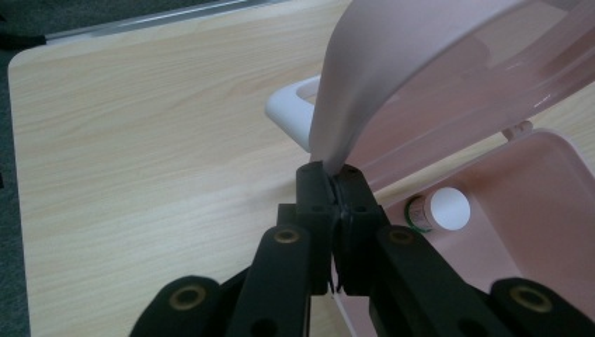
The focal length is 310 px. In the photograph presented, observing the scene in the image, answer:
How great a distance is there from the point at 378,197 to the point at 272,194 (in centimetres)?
11.5

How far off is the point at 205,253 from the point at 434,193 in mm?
231

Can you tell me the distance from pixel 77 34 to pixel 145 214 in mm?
1082

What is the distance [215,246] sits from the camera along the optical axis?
30.8cm

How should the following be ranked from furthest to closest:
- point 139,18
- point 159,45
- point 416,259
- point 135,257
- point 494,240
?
point 139,18 → point 159,45 → point 494,240 → point 135,257 → point 416,259

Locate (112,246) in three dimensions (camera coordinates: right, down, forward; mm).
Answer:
(-182, 77, 298)

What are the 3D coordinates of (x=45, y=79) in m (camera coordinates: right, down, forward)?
(-0.281, -0.099, 0.336)

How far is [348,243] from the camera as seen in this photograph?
0.263 feet

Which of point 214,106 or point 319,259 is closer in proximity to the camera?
point 319,259

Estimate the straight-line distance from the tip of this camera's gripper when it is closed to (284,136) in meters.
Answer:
0.238

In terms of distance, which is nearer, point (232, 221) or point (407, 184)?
point (232, 221)

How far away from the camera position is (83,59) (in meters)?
0.347

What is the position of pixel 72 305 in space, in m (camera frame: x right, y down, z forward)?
(-0.210, 0.128, 0.282)

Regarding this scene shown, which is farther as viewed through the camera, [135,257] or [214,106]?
[214,106]

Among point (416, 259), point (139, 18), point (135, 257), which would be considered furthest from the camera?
point (139, 18)

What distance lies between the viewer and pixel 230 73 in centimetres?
36.1

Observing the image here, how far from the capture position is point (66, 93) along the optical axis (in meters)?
0.334

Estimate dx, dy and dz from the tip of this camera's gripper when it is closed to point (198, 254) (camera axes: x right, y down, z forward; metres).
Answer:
(-0.109, 0.079, 0.191)

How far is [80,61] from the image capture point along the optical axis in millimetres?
346

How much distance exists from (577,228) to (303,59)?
31.9 centimetres

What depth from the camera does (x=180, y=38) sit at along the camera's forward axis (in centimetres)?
36.7

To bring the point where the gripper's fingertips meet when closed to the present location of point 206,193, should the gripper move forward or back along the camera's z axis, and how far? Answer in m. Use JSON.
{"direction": "forward", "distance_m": 0.208}

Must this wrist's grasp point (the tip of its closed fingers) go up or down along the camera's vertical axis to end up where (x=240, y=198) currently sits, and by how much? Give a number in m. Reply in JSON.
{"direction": "down", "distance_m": 0.024}

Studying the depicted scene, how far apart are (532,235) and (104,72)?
19.32 inches

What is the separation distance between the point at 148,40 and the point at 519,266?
49.5 centimetres

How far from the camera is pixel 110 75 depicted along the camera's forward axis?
34.5 centimetres

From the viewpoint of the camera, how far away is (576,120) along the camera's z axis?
0.393m
